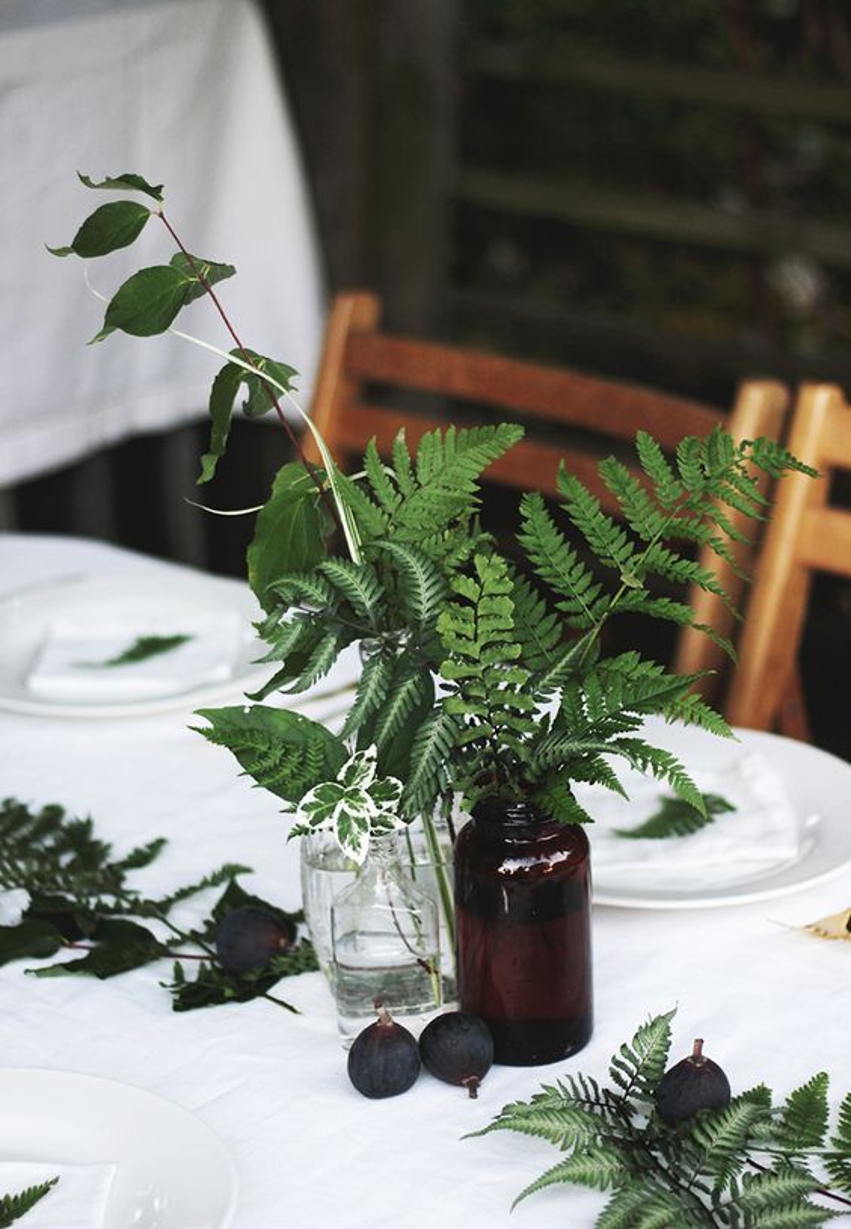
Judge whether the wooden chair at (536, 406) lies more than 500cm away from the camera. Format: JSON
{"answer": false}
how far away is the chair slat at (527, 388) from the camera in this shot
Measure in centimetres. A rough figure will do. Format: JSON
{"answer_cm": 248}
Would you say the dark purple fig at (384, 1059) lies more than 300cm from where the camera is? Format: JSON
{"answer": false}
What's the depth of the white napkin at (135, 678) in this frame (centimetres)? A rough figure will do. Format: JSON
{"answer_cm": 210}
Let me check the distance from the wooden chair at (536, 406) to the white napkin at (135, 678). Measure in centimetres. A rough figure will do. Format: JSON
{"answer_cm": 55}
